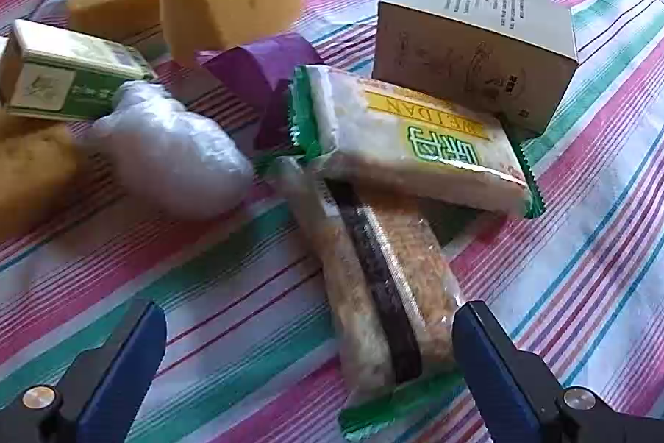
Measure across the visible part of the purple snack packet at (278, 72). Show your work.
Real size: about 4.0 cm
Edges: (241, 99), (314, 48)
Apparent size = sqrt((314 - 241)^2 + (99 - 48)^2) = 89 px
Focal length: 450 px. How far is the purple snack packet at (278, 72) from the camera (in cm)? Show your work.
Distance from the camera = focal length * real size / apparent size = 450 * 4.0 / 89 = 20.2 cm
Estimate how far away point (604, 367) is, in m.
0.142
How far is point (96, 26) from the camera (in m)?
0.235
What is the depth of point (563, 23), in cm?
18.8
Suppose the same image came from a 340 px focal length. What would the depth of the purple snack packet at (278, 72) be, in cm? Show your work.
Distance from the camera = focal length * real size / apparent size = 340 * 4.0 / 89 = 15.3 cm
